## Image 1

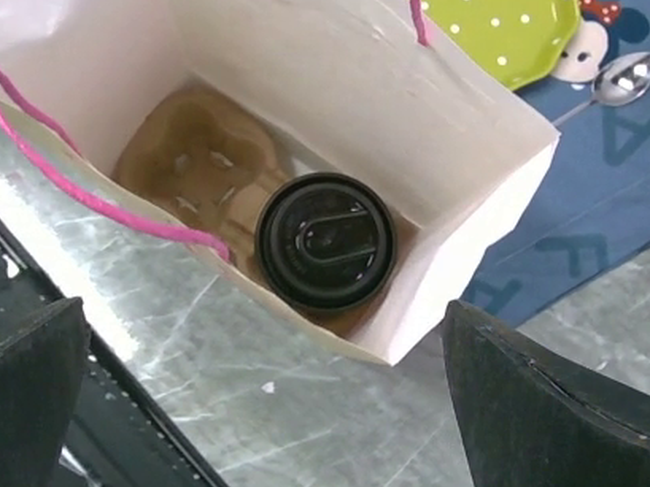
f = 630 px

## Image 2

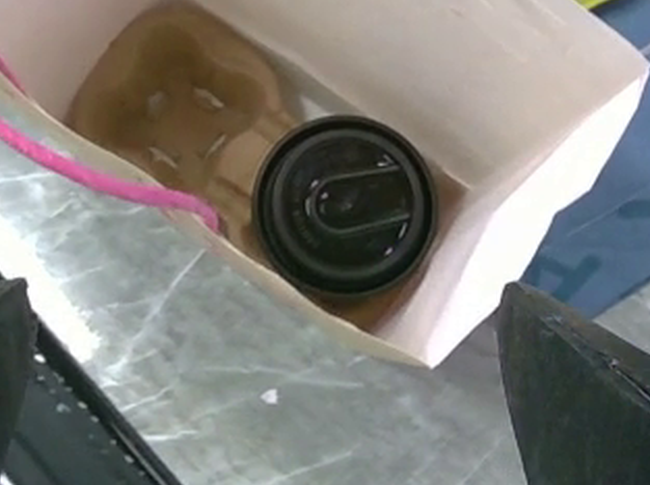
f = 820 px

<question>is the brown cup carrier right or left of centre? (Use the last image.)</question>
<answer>left</answer>
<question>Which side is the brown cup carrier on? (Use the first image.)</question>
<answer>left</answer>
